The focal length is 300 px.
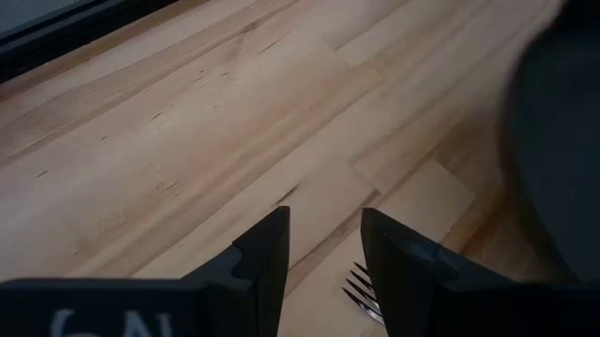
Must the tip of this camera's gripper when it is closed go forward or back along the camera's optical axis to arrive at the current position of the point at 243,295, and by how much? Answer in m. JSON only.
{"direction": "back", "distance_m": 0.061}

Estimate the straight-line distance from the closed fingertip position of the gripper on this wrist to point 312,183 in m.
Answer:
0.092

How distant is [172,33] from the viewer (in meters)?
0.238

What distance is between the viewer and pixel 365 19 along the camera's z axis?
0.270 meters

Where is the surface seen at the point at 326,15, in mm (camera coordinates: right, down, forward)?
(22, -138, 266)

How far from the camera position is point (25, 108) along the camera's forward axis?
0.652ft

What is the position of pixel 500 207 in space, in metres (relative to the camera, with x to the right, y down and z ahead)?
(0.137, 0.025, 0.208)

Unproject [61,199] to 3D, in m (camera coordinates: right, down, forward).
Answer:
(-0.143, 0.017, 0.178)

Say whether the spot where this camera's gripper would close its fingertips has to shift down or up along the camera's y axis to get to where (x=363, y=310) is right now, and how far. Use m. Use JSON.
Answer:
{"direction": "down", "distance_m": 0.061}

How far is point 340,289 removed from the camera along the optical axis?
0.176m

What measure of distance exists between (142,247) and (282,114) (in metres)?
0.124

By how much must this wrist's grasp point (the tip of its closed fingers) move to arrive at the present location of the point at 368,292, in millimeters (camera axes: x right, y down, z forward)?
(29, 52, 68)

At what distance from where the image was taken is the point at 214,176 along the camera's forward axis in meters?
0.196

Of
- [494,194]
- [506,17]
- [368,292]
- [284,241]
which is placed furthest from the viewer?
[506,17]

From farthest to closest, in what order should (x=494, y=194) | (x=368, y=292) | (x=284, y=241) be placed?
(x=494, y=194) → (x=368, y=292) → (x=284, y=241)

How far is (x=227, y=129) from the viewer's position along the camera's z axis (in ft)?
0.690

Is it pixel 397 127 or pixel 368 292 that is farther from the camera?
pixel 397 127

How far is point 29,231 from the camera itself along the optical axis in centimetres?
16.9

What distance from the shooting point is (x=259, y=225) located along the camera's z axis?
8.7 cm

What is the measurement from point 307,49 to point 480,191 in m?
0.170

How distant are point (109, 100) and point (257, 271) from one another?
205 millimetres

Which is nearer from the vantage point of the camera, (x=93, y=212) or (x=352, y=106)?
(x=93, y=212)

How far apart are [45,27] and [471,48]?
0.346 m

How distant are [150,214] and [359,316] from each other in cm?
13.6

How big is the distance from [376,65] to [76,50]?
0.230m

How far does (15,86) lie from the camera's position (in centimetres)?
20.5
